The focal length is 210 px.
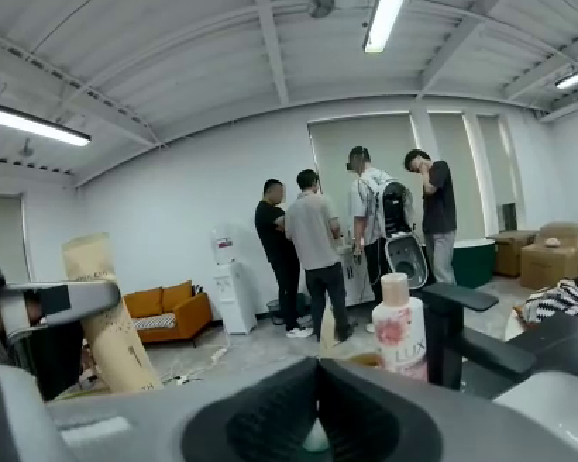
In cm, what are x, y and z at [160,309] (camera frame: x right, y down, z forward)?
(-181.9, 103.5, 266.1)

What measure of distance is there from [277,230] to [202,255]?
4.491 ft

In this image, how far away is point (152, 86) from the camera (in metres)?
1.964

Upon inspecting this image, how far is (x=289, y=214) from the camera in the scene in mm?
1904

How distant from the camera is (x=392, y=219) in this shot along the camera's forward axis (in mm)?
1641

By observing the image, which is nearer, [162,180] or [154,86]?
[154,86]

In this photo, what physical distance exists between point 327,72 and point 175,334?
142.23 inches

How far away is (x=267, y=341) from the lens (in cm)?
213.1

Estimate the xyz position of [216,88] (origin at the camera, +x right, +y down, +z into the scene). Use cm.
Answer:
(-89.3, -170.0, 229.9)

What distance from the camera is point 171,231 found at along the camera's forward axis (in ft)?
9.615

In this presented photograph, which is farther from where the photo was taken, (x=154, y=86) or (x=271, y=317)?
(x=271, y=317)

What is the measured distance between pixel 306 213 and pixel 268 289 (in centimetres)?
141.3

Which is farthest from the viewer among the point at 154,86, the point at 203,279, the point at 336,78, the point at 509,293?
the point at 203,279

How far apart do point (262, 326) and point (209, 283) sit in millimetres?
953

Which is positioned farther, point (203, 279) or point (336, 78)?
point (203, 279)

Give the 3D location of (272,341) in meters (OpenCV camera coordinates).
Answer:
(-0.197, 1.174, 2.100)

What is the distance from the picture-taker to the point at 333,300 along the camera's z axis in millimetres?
1809

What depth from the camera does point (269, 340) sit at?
7.058 ft

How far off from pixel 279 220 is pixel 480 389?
193.6cm

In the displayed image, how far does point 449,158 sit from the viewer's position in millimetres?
2658

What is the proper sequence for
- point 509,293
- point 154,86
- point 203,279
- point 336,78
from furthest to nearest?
1. point 203,279
2. point 336,78
3. point 154,86
4. point 509,293

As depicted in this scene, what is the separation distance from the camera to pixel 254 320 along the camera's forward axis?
262.4 centimetres

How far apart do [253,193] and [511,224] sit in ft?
14.323
